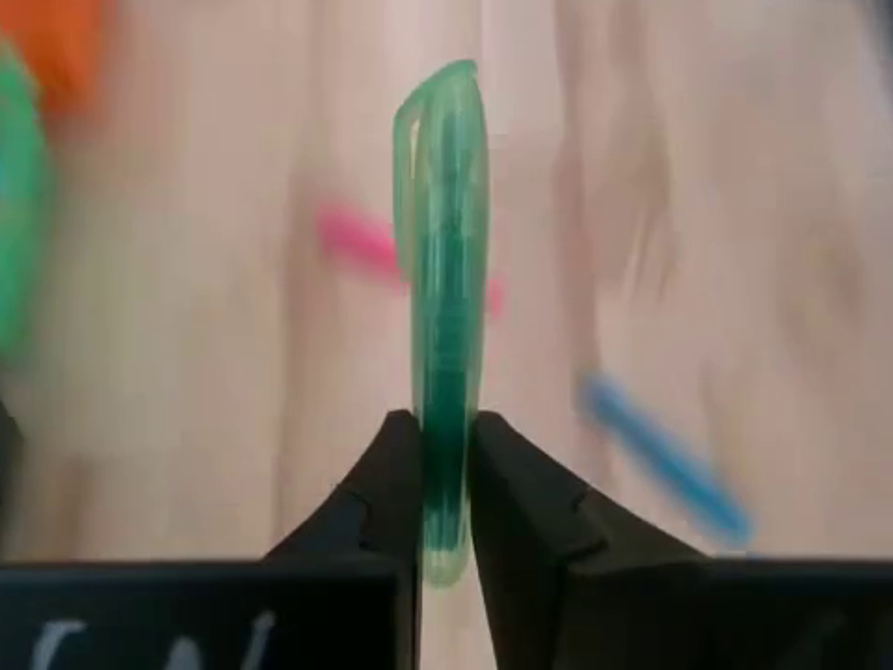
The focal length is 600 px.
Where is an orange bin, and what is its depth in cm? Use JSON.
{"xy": [51, 26], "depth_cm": 23.2}
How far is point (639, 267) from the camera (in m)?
0.280
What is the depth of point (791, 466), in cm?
25.8
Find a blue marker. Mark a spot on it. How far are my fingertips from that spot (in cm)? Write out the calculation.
Where the fingertips would meet: at (449, 445), depth ≈ 11.0 cm
Blue marker: at (659, 449), depth ≈ 25.4 cm
Forward = object depth - fingertip depth = 25.4 - 11.0 = 14.4 cm
Right of the fingertips ≈ 10.2 cm
Down from the fingertips ≈ 2.7 cm
Total distance = √(forward² + right² + down²) = √(14.4² + 10.2² + 2.7²) = 17.9 cm
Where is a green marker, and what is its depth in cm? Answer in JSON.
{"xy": [439, 138], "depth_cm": 9.2}
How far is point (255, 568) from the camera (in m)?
0.035
